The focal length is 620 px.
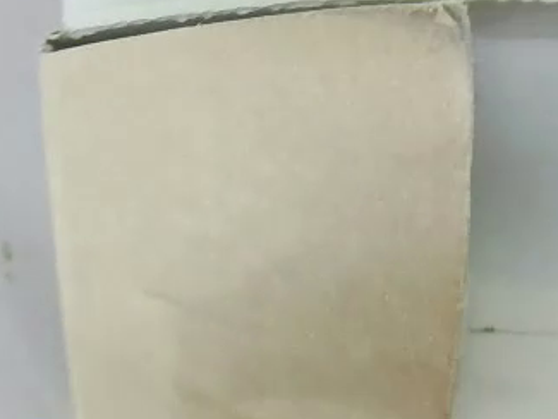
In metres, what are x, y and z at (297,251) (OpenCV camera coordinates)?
(0.005, 0.010, 0.146)

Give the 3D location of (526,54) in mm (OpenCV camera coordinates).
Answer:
(100, -63, 233)

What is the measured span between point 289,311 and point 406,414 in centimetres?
3.8

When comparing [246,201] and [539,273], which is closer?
[246,201]

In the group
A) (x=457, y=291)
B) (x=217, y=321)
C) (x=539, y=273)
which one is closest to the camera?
(x=457, y=291)

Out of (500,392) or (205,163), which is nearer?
(205,163)

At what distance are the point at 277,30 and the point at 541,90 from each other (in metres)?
0.142

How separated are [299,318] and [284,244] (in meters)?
0.018

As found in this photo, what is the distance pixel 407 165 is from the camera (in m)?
0.131

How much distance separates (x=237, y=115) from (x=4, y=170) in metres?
0.200

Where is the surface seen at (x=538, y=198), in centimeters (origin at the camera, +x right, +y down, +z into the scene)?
(10.7, -0.6, 24.1)

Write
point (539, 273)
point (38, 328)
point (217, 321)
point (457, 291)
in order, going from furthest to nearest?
point (38, 328) → point (539, 273) → point (217, 321) → point (457, 291)

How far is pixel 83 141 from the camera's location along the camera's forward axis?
165mm

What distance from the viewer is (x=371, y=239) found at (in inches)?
5.32

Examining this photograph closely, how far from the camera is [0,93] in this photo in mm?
291

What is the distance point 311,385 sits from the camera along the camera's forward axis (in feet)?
0.493

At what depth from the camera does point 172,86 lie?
0.153 m

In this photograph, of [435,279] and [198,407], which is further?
[198,407]

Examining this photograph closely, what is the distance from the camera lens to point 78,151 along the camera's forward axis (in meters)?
0.166

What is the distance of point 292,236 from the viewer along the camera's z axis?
14.6cm

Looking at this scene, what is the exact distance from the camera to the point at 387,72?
13.1 centimetres

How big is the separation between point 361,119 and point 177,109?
0.155ft

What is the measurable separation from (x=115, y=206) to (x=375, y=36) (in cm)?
8.3
